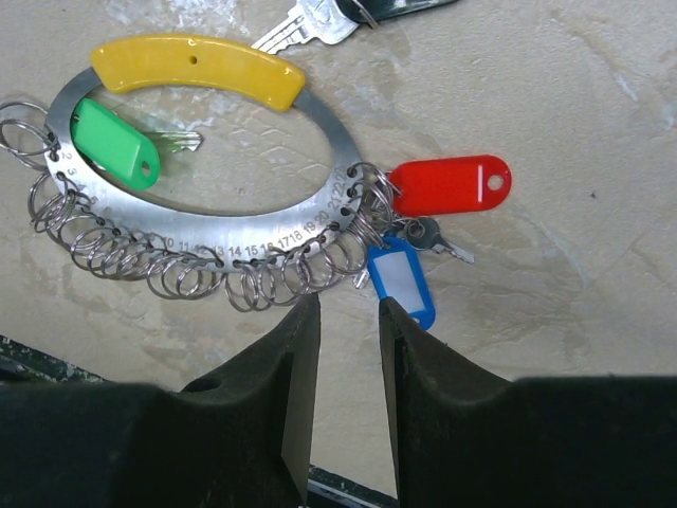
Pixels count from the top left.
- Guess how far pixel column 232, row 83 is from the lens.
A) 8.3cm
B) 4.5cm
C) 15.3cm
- C) 15.3cm
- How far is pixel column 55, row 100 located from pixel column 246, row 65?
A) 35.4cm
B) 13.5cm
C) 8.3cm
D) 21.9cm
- C) 8.3cm
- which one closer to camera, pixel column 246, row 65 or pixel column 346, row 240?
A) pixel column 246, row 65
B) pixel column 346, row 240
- A) pixel column 246, row 65
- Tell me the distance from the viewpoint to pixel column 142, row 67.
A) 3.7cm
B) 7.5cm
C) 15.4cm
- C) 15.4cm
